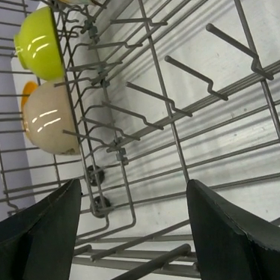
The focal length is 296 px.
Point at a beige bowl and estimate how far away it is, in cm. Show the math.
Position in the image: (49, 117)
Edges: (41, 85), (54, 154)
Size in pixels = √((54 − 41)² + (154 − 85)²) = 70 px
Actual size ≈ 9.4 cm
Depth = focal length × actual size ÷ size in pixels = 296 × 9.4 ÷ 70 = 39.7 cm
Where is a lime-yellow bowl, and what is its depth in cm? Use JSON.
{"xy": [39, 43], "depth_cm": 39.4}
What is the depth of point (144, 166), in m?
0.400
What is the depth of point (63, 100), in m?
0.370
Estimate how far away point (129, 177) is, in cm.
43.0
